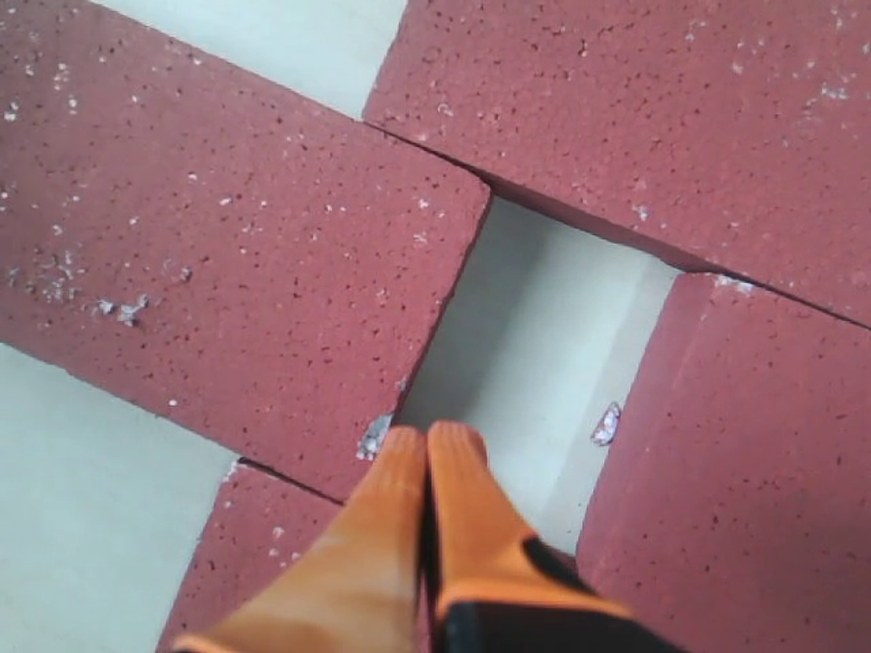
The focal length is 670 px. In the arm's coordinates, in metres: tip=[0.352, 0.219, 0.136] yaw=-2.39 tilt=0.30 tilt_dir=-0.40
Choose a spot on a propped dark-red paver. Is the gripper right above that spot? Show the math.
Propped dark-red paver: pixel (294, 244)
Where the gripper would land: (472, 347)
Error right in the picture ≈ -0.059 m
Error up in the picture ≈ 0.040 m
Picture right, in the arm's axes = (cos(yaw), sin(yaw)) = (cos(-2.39), sin(-2.39)) = (-0.731, -0.683)
Picture up, in the arm's axes = (-sin(yaw), cos(yaw)) = (0.683, -0.731)
Move = error right · picture right + error up · picture up = -0.059 · (-0.731, -0.683) + 0.040 · (0.683, -0.731) = (0.070, 0.011) m
Goal = tip + move = (0.352, 0.219) + (0.070, 0.011) = (0.422, 0.230) m
Distance to move = √(0.070² + 0.011²) = 0.071 m
Lined up (within 0.02 m)? 0.071 ≥ 0.02, so no
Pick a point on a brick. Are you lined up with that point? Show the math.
Brick: pixel (730, 510)
Where the gripper would land: (472, 347)
Error right in the picture ≈ 0.086 m
Error up in the picture ≈ -0.044 m
Picture right, in the arm's axes = (cos(yaw), sin(yaw)) = (cos(-2.39), sin(-2.39)) = (-0.731, -0.683)
Picture up, in the arm's axes = (-sin(yaw), cos(yaw)) = (0.683, -0.731)
Move = error right · picture right + error up · picture up = 0.086 · (-0.731, -0.683) + (-0.044) · (0.683, -0.731) = (-0.093, -0.027) m
Goal = tip + move = (0.352, 0.219) + (-0.093, -0.027) = (0.259, 0.192) m
Distance to move = √((-0.093)² + (-0.027)²) = 0.097 m
Lined up (within 0.02 m)? 0.097 ≥ 0.02, so no
